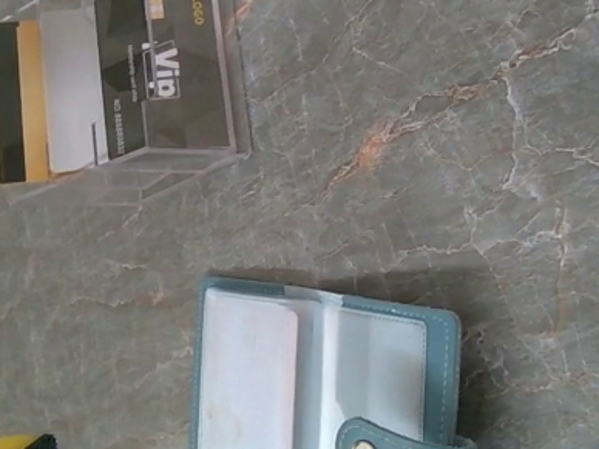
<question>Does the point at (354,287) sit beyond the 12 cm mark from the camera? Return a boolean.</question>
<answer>True</answer>
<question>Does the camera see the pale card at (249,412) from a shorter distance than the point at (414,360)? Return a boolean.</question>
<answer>False</answer>
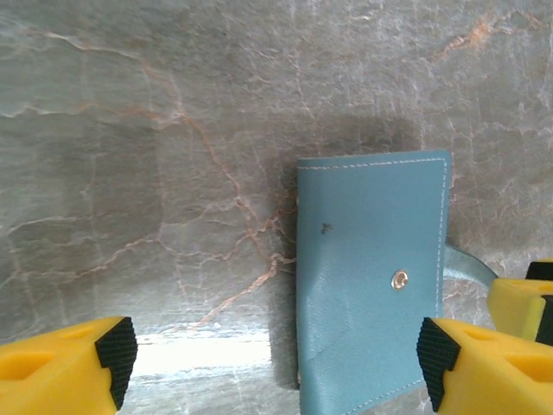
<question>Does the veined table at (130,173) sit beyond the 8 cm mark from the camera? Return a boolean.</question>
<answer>True</answer>
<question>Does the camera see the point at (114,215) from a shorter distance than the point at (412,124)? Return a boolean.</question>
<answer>True</answer>
